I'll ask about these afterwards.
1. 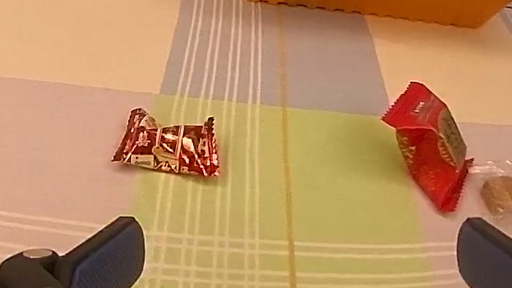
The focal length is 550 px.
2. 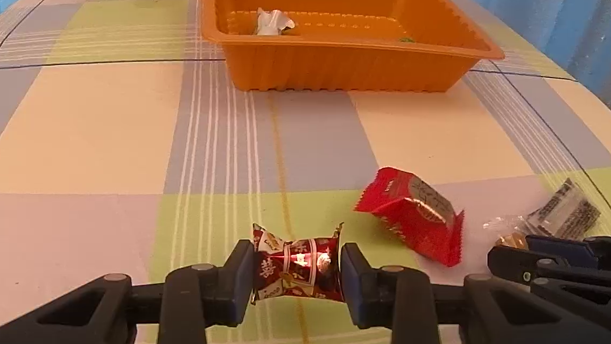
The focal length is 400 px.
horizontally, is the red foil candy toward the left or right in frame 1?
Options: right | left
left
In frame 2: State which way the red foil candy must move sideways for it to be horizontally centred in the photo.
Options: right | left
left
